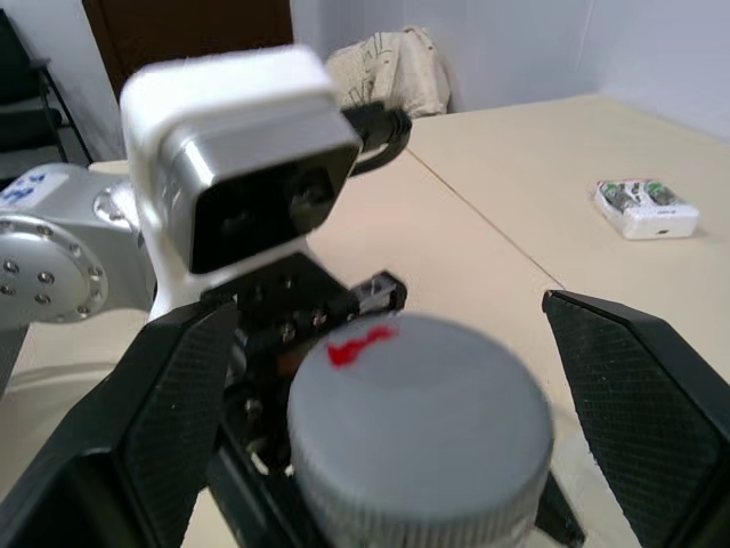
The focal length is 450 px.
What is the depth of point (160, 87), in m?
0.09
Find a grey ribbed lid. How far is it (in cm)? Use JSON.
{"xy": [422, 438], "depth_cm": 7.2}
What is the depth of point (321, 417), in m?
0.07
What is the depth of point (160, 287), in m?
0.16
